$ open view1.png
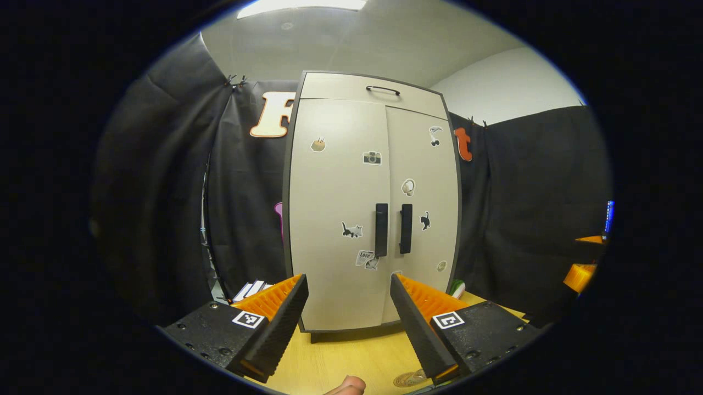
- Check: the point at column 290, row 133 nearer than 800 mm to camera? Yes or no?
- Yes.
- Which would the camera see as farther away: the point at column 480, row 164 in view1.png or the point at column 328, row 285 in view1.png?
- The point at column 480, row 164 in view1.png.
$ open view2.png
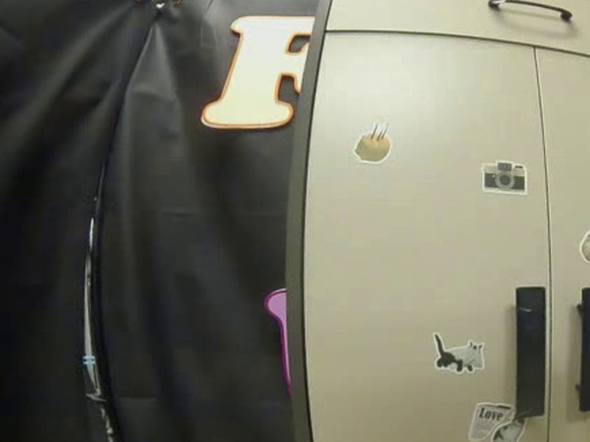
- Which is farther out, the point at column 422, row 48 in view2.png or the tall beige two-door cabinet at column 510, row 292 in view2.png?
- The point at column 422, row 48 in view2.png.
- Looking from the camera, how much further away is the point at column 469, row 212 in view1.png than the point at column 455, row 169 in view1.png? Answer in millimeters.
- 376 mm.
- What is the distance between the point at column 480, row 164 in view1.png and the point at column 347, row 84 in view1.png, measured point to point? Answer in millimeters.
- 922 mm.
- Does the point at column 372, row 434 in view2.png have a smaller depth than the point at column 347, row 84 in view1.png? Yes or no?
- Yes.
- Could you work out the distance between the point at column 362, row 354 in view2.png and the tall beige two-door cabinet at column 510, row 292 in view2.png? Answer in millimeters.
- 157 mm.
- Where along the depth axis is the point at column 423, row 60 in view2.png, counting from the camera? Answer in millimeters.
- 435 mm.
